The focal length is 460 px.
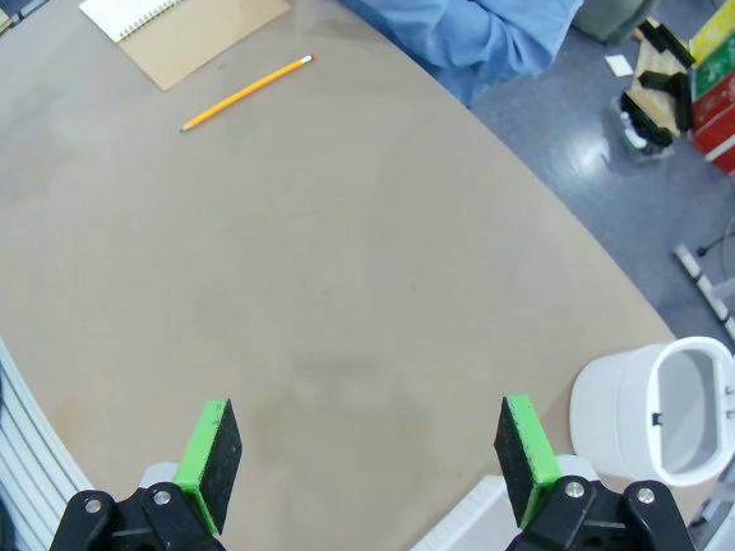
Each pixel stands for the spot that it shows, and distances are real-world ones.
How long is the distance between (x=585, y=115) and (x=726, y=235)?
0.861m

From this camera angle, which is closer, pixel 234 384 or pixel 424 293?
pixel 234 384

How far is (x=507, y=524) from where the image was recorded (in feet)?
1.360

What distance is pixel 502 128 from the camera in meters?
1.600

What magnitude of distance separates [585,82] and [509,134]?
529mm

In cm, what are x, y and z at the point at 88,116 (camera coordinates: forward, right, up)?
(48.3, -34.9, 19.9)

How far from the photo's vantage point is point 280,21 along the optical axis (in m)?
0.543

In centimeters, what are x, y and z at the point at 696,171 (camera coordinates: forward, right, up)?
(168.9, 148.2, 47.4)

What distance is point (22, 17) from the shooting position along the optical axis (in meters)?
1.466

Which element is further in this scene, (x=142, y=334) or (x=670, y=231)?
(x=670, y=231)

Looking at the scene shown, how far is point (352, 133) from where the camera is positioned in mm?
508

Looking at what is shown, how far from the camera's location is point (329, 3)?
55.9 centimetres

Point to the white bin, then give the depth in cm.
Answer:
[631,408], 34.2 cm

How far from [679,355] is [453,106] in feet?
1.256

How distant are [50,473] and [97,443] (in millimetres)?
218

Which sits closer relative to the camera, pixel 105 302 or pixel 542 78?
pixel 105 302

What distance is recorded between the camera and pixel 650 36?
5.992ft

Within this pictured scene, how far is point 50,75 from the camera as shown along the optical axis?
49.5 centimetres
